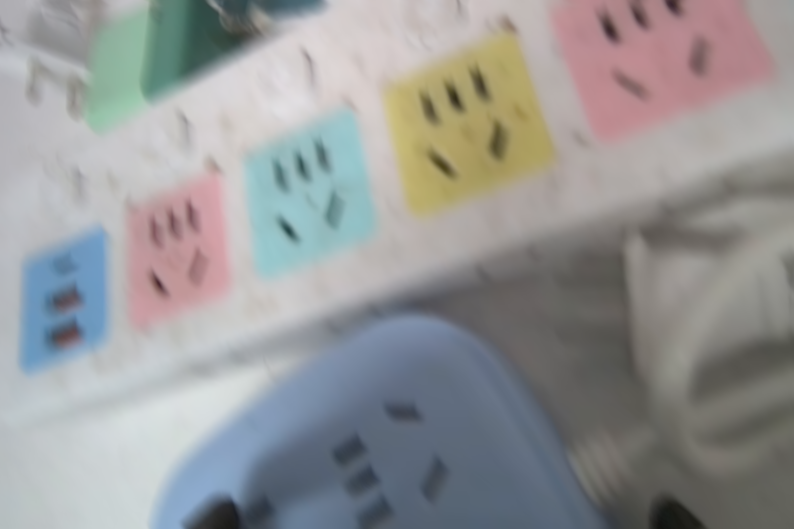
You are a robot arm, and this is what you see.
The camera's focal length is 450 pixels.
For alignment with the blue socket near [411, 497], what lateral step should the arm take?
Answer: Left: 0.006 metres.
